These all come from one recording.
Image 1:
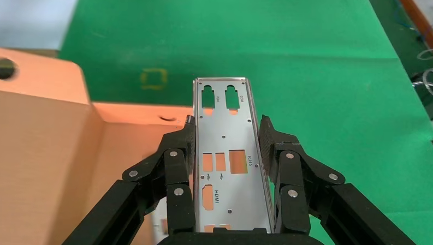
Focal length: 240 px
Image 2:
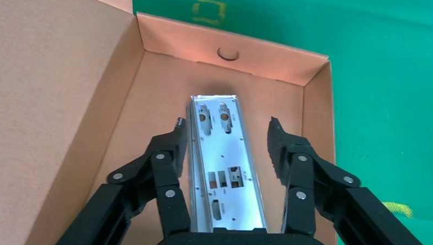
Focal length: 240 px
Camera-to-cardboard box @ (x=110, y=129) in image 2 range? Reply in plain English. Roughly 7.6 inches.
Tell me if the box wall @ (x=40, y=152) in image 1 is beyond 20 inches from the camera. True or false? false
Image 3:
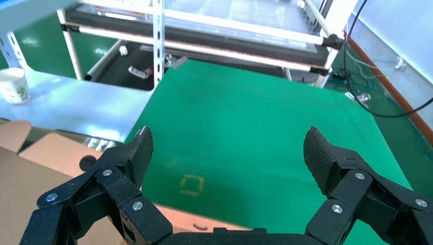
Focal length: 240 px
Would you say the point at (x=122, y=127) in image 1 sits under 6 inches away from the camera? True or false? false
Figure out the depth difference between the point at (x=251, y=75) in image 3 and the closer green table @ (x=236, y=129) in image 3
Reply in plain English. Looks like 6.9 inches.
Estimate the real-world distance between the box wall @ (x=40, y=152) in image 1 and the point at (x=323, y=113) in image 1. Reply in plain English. Close to 14.1 inches.
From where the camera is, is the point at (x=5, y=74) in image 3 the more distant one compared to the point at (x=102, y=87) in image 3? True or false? false
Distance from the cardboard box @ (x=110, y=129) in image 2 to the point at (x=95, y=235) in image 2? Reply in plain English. 5.1 inches or so.
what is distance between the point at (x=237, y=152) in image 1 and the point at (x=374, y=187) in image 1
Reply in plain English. Close to 10.1 inches.
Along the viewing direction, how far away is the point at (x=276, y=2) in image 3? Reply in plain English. Close to 51.4 inches.
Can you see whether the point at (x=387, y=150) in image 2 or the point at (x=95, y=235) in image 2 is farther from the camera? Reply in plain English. I'd go with the point at (x=387, y=150) in image 2.
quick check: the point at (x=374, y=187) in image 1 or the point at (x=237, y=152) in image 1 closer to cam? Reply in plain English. Looks like the point at (x=237, y=152) in image 1.
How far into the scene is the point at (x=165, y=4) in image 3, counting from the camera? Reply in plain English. I'd say 39.6 inches.
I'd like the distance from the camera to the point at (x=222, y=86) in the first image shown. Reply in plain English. Estimated at 7.7 inches.
